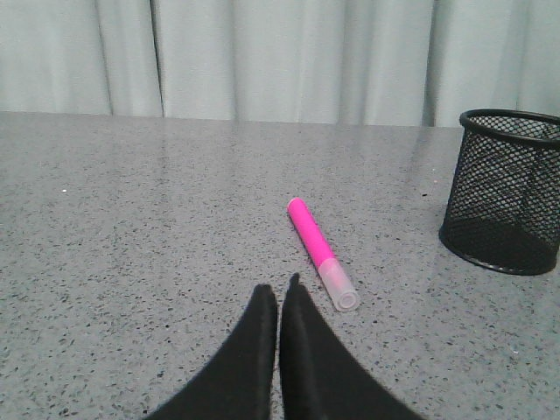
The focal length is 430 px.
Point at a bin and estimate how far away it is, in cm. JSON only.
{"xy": [505, 189], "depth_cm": 28.6}
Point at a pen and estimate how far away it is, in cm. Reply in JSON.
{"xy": [321, 250], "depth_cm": 28.9}
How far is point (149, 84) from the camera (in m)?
0.612
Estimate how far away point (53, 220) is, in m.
0.335
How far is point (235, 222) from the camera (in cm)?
34.6
